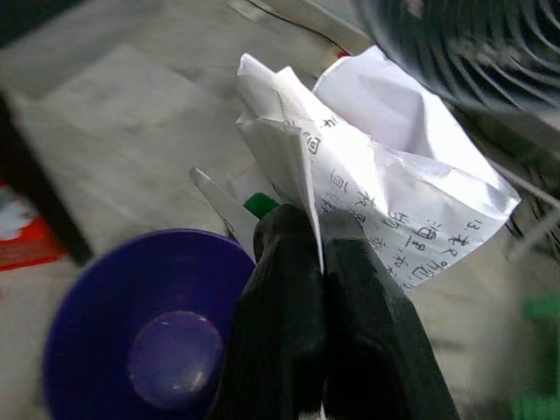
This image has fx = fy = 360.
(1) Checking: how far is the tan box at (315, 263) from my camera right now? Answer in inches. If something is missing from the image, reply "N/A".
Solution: N/A
